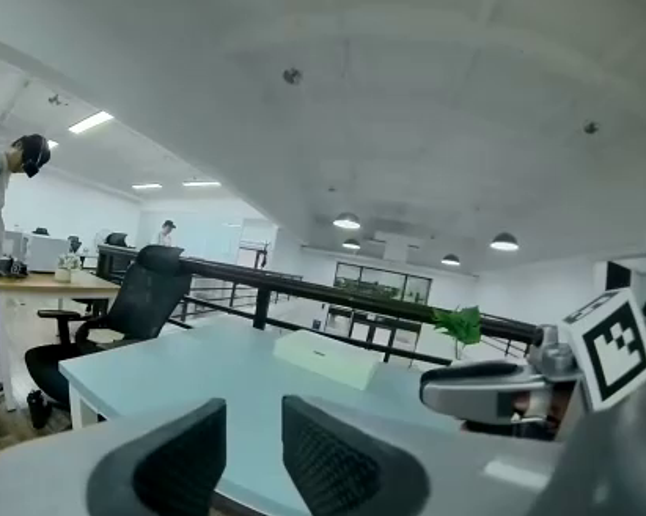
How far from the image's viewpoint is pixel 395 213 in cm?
594.4

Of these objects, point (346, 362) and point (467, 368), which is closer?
point (467, 368)

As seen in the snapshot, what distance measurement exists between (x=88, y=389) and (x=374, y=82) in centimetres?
354.5

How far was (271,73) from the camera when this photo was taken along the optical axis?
2416 millimetres

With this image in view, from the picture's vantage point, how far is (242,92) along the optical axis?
242.3 cm

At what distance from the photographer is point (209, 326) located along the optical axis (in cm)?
89.5

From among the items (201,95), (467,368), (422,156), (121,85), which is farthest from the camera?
(422,156)

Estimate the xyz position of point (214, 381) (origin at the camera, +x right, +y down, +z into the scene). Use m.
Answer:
(-0.246, 0.294, 0.473)

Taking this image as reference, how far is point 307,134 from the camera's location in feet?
11.648

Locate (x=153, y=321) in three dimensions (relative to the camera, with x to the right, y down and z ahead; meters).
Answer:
(-0.853, 0.320, 0.975)

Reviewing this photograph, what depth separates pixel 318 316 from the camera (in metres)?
7.164

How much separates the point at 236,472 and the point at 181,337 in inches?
22.87

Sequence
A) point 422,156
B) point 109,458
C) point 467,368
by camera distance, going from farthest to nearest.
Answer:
point 422,156
point 467,368
point 109,458

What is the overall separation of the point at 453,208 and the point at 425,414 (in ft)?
18.691

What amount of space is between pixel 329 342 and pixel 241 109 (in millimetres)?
2908

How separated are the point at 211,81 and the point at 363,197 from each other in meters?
3.982

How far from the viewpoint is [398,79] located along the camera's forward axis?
8.458ft

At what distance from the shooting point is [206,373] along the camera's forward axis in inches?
19.69

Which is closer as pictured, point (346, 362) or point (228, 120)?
point (346, 362)

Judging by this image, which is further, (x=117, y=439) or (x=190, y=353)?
(x=190, y=353)

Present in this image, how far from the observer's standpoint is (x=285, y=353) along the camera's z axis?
0.742 meters

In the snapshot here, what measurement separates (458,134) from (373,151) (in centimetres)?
133.6

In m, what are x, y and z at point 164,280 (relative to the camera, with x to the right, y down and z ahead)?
(-0.855, 0.113, 1.094)
